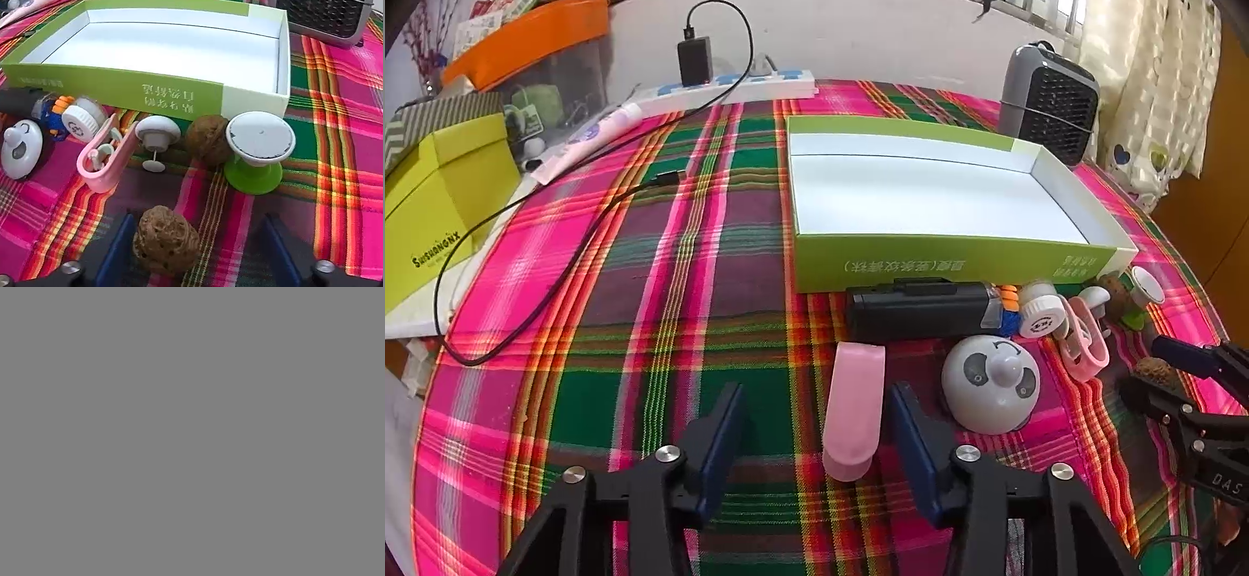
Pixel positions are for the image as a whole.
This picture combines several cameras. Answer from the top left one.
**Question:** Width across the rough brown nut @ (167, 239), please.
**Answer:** approximately 2.7 centimeters

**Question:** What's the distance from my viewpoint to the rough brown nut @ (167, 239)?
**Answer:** approximately 9.3 centimeters

